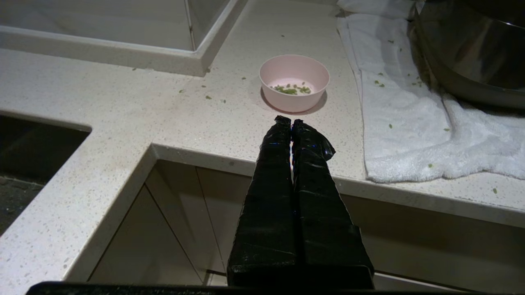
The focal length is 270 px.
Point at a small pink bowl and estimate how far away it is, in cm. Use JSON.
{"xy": [288, 69], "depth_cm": 49.7}
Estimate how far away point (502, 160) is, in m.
0.391
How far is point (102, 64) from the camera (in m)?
0.523
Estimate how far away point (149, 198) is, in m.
0.460
